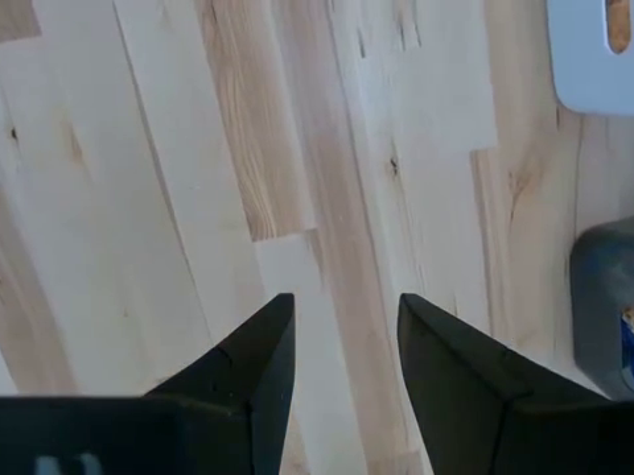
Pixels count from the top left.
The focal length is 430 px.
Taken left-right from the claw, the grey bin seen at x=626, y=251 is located 8 inches right.
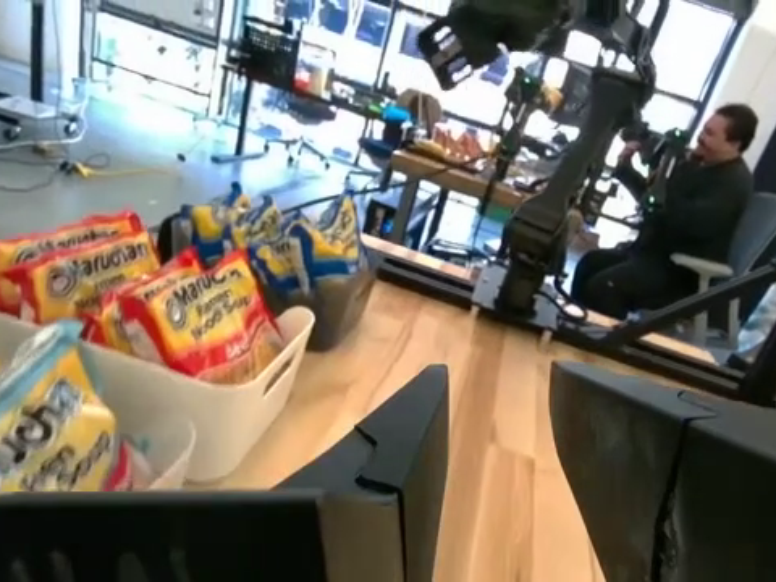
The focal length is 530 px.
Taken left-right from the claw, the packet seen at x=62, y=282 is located 10 inches left.
